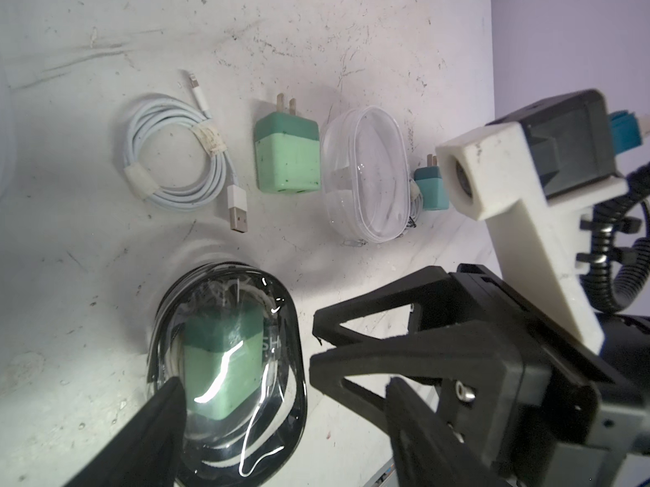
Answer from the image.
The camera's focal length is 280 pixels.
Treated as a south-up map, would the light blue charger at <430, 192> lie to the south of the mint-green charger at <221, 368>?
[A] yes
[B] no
A
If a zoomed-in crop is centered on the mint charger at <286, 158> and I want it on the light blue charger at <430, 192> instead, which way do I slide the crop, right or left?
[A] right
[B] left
A
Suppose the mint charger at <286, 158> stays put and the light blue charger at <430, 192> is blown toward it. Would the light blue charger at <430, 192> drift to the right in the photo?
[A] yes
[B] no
B
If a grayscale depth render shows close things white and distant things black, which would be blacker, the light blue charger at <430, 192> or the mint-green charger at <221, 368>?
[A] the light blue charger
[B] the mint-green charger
A
